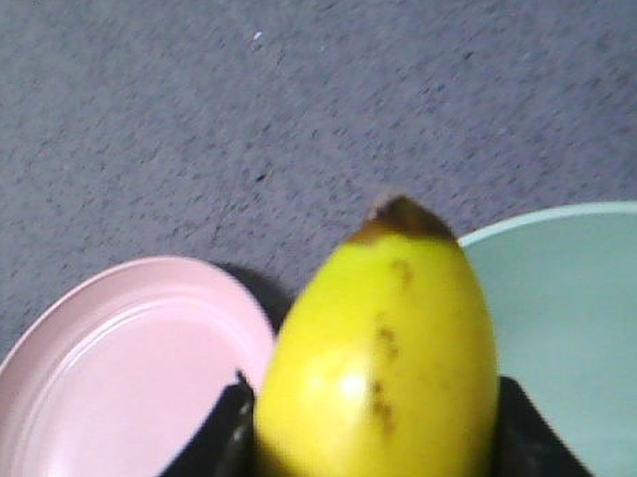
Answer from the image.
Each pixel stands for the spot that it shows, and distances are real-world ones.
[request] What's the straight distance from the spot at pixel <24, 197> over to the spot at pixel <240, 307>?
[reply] 0.245 m
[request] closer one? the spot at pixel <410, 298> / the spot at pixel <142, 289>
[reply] The spot at pixel <410, 298>
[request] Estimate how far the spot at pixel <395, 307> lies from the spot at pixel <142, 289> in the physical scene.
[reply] 0.315 m
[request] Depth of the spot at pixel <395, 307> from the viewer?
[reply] 0.089 m
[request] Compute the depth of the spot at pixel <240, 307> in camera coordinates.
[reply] 0.345 m
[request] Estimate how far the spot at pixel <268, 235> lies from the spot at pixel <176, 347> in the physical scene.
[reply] 0.080 m
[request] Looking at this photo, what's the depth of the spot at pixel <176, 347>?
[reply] 0.370 m
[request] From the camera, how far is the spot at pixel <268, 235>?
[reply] 0.387 m
